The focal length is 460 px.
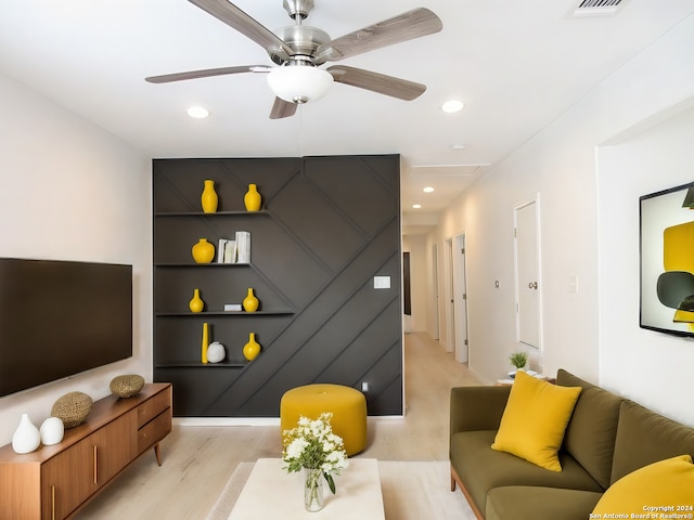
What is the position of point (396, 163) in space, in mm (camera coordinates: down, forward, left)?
(-986, 4691, -501)

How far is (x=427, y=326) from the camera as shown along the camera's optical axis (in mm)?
11734

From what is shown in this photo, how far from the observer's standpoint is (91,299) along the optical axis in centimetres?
335

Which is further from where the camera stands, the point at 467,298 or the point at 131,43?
the point at 467,298

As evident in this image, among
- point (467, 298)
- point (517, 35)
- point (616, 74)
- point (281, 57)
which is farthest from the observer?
point (467, 298)

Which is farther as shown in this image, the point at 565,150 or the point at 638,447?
the point at 565,150

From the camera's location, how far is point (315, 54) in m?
1.89

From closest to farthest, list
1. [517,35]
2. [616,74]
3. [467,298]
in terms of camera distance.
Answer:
1. [517,35]
2. [616,74]
3. [467,298]

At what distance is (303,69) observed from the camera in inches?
69.9

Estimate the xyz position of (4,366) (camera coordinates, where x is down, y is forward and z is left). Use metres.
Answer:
(0.59, 2.57, 1.90)

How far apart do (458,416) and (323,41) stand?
2.37 metres

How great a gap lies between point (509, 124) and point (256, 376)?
3294mm

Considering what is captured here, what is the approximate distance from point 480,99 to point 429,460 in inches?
108

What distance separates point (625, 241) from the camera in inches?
114

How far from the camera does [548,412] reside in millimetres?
2496

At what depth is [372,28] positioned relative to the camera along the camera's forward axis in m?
1.66

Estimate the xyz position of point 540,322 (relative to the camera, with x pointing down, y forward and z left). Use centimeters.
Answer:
(54, 401, -168)

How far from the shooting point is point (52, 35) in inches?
91.0

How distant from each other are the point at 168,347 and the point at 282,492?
2.73 m

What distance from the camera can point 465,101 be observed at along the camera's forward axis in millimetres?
3266

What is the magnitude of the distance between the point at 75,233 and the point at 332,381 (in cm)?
263

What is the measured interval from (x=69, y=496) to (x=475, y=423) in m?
2.40

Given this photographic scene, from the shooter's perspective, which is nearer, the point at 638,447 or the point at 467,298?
the point at 638,447
